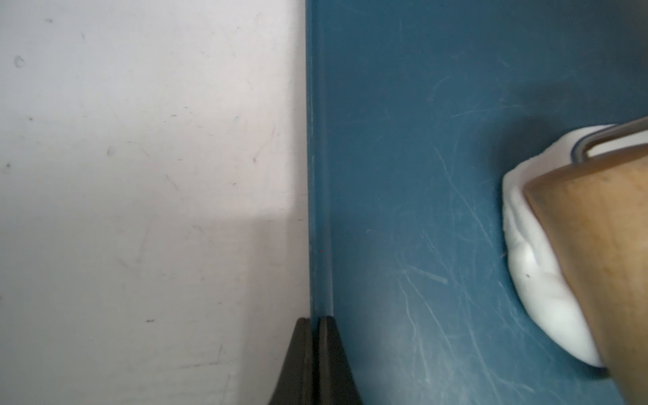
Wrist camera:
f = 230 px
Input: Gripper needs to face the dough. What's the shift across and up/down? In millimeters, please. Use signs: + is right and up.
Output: (90, 14)
